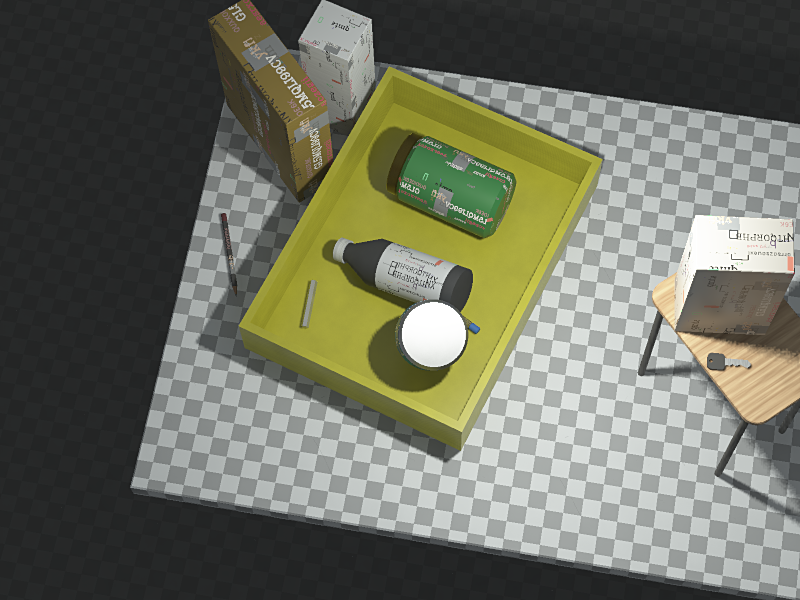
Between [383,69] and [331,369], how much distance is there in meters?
0.462

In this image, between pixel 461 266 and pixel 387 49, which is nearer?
pixel 461 266

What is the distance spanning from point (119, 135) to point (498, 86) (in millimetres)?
974

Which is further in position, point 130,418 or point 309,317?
point 130,418

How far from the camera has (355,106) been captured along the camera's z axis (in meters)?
2.214

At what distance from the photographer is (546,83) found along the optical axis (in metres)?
3.081

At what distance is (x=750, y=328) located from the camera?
1.894 m

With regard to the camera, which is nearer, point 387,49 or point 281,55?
point 281,55

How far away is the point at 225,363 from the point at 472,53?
1.130m

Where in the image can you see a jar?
(451,184)

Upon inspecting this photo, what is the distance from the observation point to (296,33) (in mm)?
3128

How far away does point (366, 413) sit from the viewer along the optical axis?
2.136 metres

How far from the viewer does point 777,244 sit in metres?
1.762

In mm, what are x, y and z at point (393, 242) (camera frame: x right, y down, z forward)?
(-8, -72, 2167)

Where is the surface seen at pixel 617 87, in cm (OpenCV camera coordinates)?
(38.4, -37.5, 307.5)

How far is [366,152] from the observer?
226.9 cm

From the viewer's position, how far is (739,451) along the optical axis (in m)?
2.110

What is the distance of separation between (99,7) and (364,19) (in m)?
1.173
